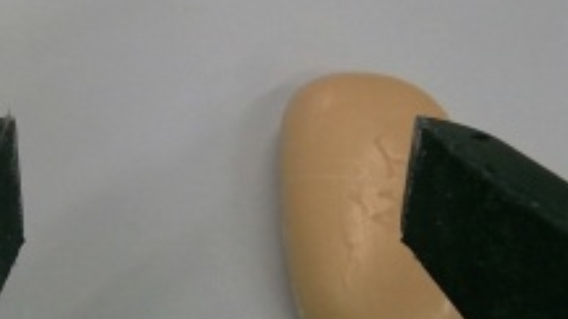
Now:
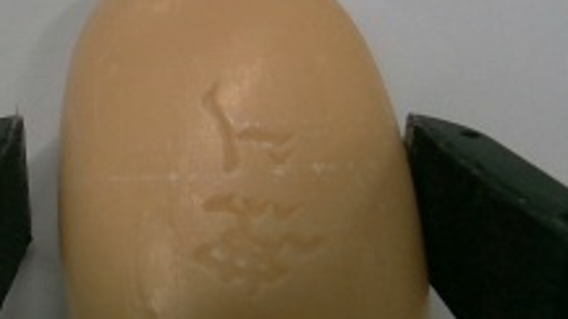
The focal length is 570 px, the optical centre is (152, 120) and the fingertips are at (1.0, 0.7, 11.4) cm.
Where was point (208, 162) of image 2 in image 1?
[378, 172]
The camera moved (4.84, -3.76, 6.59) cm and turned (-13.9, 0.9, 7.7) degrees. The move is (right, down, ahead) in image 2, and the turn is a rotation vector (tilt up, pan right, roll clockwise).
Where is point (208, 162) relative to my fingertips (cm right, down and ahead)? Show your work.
Same point in image 1: (378, 172)
Lens distortion: small
With the camera's turn undone = (378, 172) rotated by (13.9, -0.9, -7.7) degrees = (366, 3)
Shift in y = 3 - 162 = -159 px
Pixels from centre = 3 - 120 = -117 px
Depth = (focal length * move down - pixels from centre * move ahead) / shift = (570 * (-3.76) - (-117) * 6.59) / (-159) = (-2143.2 - (-771.03)) / (-159) = -1372.17 / (-159) = 8.6 cm
Right of the camera = (x - centre x) * depth / focal length = (208 - 152) * 8.6 / 570 = 0.8 cm
Down from the camera = (y - centre y) * depth / focal length = (162 - 120) * 8.6 / 570 = 0.6 cm
Offset = (right, down, depth) - fingertips = (0.8, 0.6, 8.6) - (1.0, 0.7, 11.4) = (-0.2, -0.1, -2.8) cm
Would the fingertips close on that exact spot? maybe
